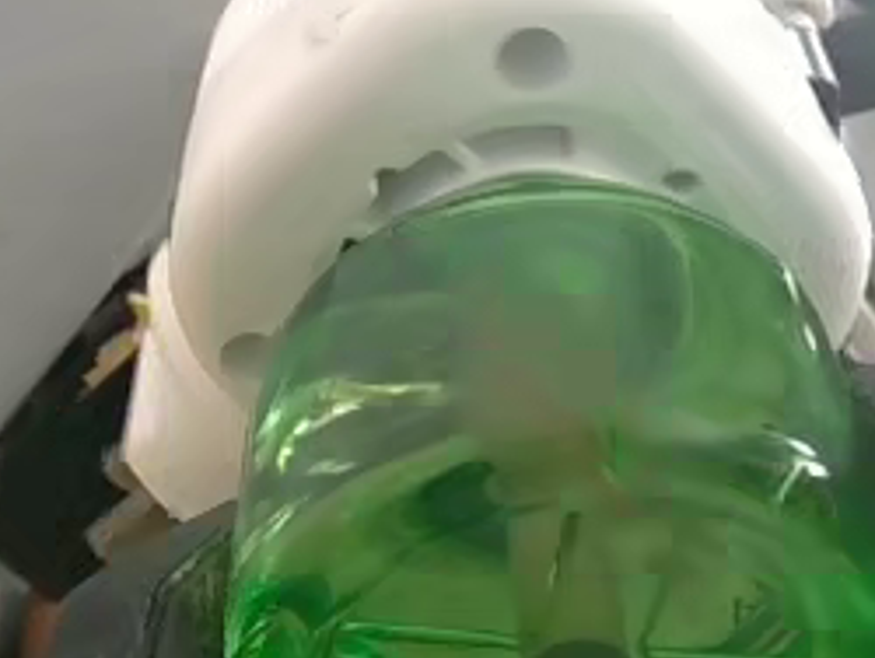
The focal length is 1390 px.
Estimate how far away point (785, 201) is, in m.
0.11
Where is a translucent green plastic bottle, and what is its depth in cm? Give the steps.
Pixel: (575, 607)
Opposite edges: (229, 639), (852, 427)
Apparent size = sqrt((852 - 229)^2 + (639 - 427)^2) = 658 px
Real size: about 4.2 cm
Distance = focal length * real size / apparent size = 1390 * 4.2 / 658 = 8.9 cm
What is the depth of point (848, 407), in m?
0.09
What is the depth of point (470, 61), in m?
0.11
